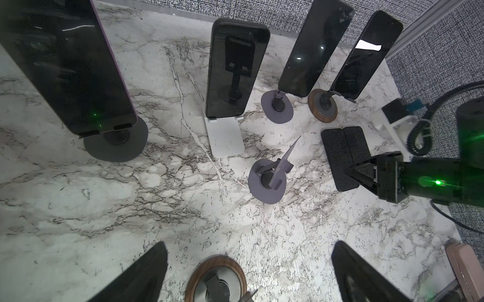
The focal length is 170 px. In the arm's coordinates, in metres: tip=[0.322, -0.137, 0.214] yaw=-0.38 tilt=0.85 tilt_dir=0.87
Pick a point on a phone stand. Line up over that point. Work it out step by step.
Phone stand: pixel (116, 146)
Where the gripper would land: (203, 229)
Error right in the picture ~ -0.145 m
Error up in the picture ~ 0.117 m
Picture right, in the arm's axes = (cos(yaw), sin(yaw)) = (cos(-0.38), sin(-0.38)) = (0.929, -0.371)
Picture up, in the arm's axes = (-sin(yaw), cos(yaw)) = (0.371, 0.929)
Move = error right * picture right + error up * picture up = -0.145 * (0.929, -0.371) + 0.117 * (0.371, 0.929) = (-0.091, 0.162) m
Goal = tip + move = (0.322, -0.137) + (-0.091, 0.162) = (0.231, 0.025) m
Length of the move = sqrt((-0.091)**2 + 0.162**2) = 0.186 m
Lined up to begin with (within 0.02 m)? 0.186 >= 0.02, so no
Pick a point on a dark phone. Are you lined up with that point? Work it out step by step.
Dark phone: pixel (384, 28)
Where the gripper would land: (203, 229)
Error right in the picture ~ 0.288 m
Error up in the picture ~ 0.338 m
Picture right, in the arm's axes = (cos(yaw), sin(yaw)) = (cos(-0.38), sin(-0.38)) = (0.929, -0.371)
Picture up, in the arm's axes = (-sin(yaw), cos(yaw)) = (0.371, 0.929)
Move = error right * picture right + error up * picture up = 0.288 * (0.929, -0.371) + 0.338 * (0.371, 0.929) = (0.393, 0.207) m
Goal = tip + move = (0.322, -0.137) + (0.393, 0.207) = (0.715, 0.070) m
Length of the move = sqrt(0.393**2 + 0.207**2) = 0.444 m
Lined up (within 0.02 m)? 0.444 >= 0.02, so no
